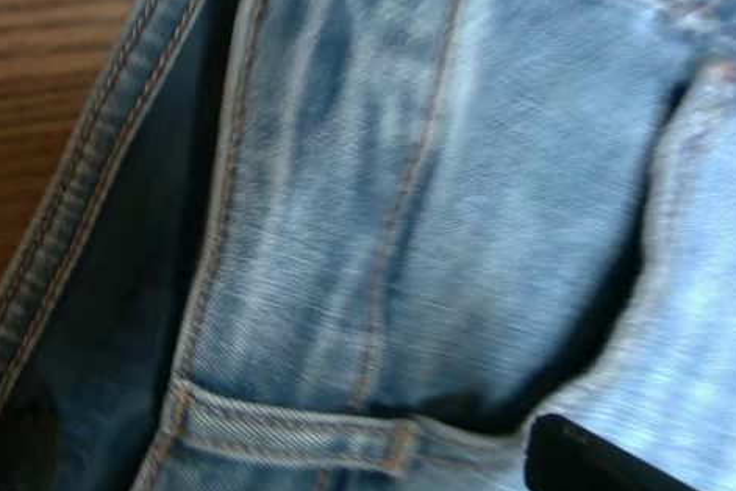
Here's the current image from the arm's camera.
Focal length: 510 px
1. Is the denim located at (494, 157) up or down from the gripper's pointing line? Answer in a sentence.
In the gripper frame, pointing straight at the denim located at (494, 157) requires the gripper to move up.
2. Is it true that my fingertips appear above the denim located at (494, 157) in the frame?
No.
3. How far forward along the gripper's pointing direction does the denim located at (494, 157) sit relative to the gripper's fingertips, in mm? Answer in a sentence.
The forward offset of the denim located at (494, 157) from the gripper's fingertips along the tool axis is 37 millimetres.
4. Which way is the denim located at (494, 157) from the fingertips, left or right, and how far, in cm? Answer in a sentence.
Compared with the fingertips, the denim located at (494, 157) sits off to the side by 4.4 centimetres right.
